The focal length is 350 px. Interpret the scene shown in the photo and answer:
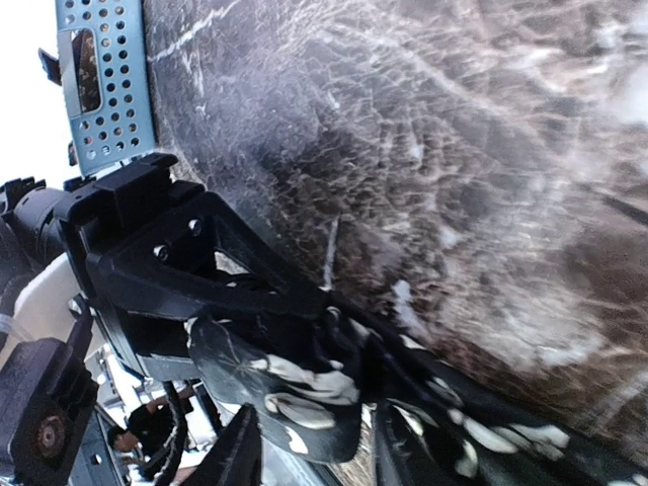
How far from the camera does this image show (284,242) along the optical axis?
147 mm

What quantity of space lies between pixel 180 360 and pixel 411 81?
125 mm

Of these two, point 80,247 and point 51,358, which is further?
point 80,247

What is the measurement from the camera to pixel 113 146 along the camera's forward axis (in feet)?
0.948

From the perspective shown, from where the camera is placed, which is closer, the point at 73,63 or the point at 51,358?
the point at 51,358

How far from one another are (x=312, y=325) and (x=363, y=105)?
67 mm

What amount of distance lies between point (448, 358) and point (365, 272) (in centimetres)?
3.7

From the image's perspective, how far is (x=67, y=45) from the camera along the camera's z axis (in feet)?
0.704

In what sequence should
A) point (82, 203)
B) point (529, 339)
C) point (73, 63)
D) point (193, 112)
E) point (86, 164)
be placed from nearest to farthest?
point (529, 339)
point (82, 203)
point (193, 112)
point (73, 63)
point (86, 164)

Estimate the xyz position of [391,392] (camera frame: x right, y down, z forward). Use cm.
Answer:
(2.3, 4.4, 9.5)

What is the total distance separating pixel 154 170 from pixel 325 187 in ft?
0.257

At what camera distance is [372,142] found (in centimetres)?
8.6

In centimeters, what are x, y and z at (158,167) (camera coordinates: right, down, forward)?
(-6.9, -3.4, 14.0)

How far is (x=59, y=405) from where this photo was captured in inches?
3.33

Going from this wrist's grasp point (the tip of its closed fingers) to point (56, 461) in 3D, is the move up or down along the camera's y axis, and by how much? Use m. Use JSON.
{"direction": "down", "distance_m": 0.022}

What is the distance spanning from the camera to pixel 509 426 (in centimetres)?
6.4

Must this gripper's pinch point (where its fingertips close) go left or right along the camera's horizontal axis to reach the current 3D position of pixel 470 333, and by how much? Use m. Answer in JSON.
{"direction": "right", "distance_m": 0.038}

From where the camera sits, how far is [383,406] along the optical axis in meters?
0.088

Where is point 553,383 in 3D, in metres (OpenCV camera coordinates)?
(0.053, 0.031, 0.060)

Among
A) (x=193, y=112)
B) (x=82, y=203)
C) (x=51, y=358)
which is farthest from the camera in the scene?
(x=193, y=112)

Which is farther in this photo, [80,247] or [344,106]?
[80,247]

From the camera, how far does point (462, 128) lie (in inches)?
2.50

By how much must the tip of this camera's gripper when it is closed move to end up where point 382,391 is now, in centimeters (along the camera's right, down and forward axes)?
(2.0, -0.7, 0.5)

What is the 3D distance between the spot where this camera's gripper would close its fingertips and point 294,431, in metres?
0.008

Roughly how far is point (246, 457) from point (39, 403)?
68mm

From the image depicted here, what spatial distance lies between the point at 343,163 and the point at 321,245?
35mm

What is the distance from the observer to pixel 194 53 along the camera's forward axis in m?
0.168
